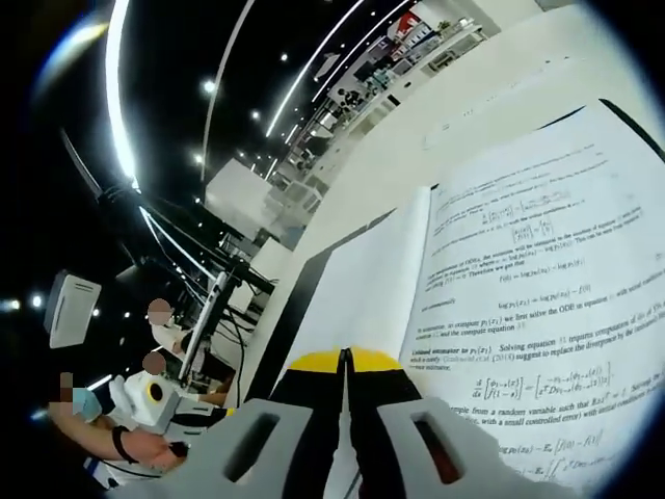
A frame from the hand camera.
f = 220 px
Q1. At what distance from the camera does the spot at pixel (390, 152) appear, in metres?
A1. 0.395

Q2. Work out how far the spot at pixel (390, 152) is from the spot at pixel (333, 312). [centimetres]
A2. 33.3

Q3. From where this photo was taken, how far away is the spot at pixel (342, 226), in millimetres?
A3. 370

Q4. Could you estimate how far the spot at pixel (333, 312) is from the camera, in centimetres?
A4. 21.8

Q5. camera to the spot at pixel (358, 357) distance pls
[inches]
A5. 3.9

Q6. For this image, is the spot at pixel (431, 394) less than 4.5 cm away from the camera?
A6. No

